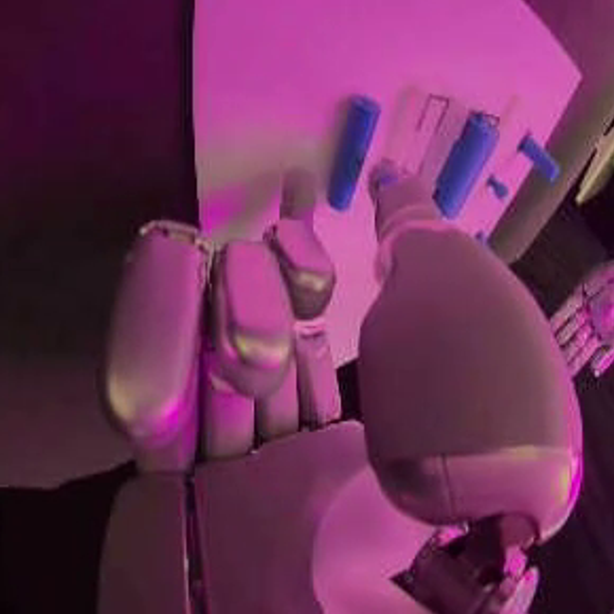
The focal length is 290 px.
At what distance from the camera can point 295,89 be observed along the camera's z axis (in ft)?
0.350

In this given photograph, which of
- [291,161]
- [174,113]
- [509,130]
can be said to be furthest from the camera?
[509,130]

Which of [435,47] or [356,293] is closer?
[435,47]

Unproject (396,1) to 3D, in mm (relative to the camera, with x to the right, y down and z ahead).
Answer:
(37, -107, 91)

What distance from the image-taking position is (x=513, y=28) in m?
0.119

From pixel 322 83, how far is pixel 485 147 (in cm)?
10.9

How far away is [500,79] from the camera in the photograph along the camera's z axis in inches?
5.78

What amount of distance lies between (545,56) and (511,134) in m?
0.067

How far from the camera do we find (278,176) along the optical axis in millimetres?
135

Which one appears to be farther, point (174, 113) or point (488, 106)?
point (488, 106)

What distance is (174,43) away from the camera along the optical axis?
0.252 feet

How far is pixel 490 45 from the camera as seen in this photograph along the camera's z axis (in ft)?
0.406

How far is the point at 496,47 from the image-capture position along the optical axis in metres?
0.126

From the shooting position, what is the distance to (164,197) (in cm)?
11.7

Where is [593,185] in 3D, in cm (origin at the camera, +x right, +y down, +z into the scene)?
(164.3, -51.2, 105.3)

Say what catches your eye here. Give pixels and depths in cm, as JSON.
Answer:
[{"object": "block", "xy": [466, 164], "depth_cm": 15.1}, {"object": "bar", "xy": [354, 149], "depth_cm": 12.9}]

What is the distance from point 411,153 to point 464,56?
60mm

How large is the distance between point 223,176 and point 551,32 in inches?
10.43
